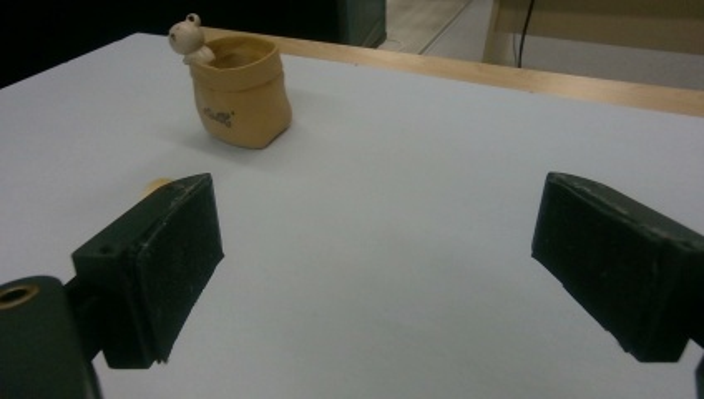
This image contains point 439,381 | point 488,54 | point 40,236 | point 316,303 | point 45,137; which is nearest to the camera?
point 439,381

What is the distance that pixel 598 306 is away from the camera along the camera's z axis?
0.077 meters

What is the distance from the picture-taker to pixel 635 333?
69mm

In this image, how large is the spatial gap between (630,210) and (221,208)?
253mm

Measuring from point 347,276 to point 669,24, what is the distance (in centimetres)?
151.6

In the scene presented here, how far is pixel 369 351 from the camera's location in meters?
0.188

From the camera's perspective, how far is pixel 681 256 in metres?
0.060

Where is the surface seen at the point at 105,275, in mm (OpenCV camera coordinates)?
(-41, 13, 60)

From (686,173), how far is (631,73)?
1.333 meters

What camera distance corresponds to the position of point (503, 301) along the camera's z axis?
201 mm

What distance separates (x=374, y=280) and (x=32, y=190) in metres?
0.303

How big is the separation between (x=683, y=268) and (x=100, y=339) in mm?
100

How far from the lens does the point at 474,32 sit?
7.972 ft

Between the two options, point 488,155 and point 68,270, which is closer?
point 68,270

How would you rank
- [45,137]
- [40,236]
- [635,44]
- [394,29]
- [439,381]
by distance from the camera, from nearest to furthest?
[439,381]
[40,236]
[45,137]
[635,44]
[394,29]

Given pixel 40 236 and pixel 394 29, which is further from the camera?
pixel 394 29

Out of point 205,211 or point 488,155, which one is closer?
point 205,211

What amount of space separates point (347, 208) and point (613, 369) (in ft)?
0.573

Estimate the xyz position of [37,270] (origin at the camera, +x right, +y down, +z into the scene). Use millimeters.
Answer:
(-210, 47, 240)

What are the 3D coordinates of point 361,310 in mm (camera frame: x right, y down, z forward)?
(6, 62, 205)

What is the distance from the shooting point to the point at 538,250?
9.4 centimetres

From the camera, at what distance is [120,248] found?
0.061m

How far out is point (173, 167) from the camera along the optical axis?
315 millimetres
